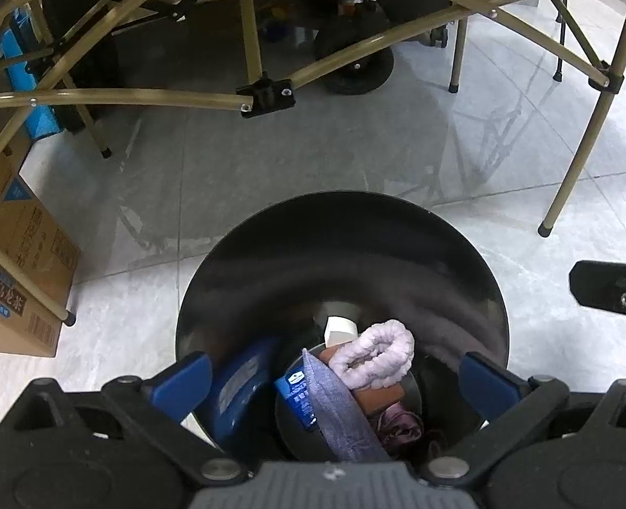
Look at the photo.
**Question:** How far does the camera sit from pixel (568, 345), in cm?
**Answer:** Roughly 47.1 centimetres.

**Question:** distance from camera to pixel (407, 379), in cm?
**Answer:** Roughly 44.8 centimetres.

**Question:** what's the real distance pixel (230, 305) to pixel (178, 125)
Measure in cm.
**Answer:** Roughly 66.5 centimetres.

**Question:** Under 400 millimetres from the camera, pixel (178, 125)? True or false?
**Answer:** False.

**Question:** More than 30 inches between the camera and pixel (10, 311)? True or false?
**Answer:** False.

